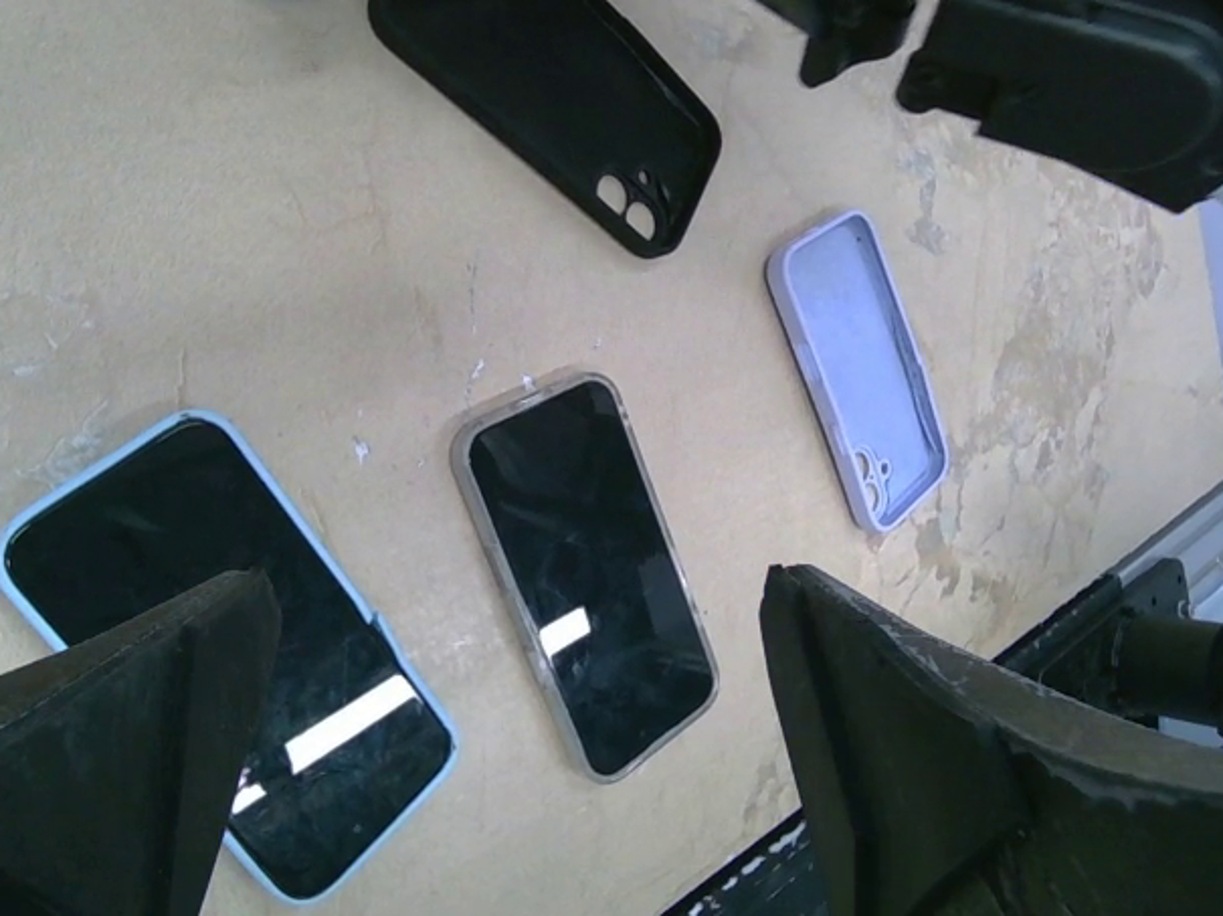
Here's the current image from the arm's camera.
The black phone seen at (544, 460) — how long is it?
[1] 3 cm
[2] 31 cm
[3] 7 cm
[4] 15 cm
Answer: 4
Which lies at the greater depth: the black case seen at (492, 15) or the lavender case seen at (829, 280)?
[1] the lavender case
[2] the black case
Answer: 1
